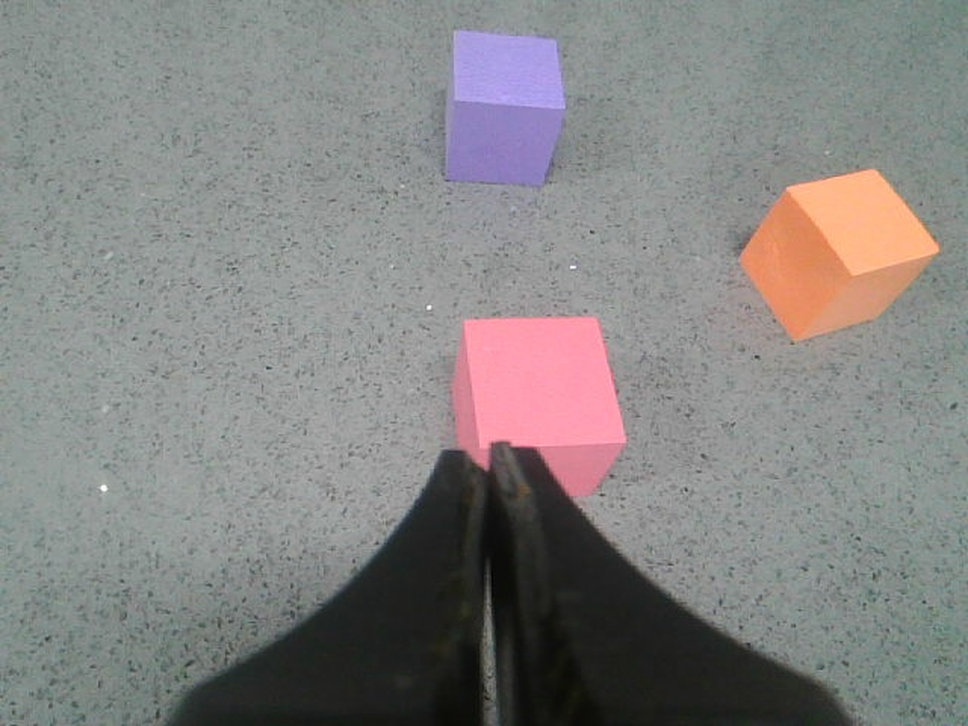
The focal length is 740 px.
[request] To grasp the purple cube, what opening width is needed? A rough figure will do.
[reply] 63 millimeters
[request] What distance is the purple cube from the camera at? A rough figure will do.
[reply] About 403 millimeters from the camera.
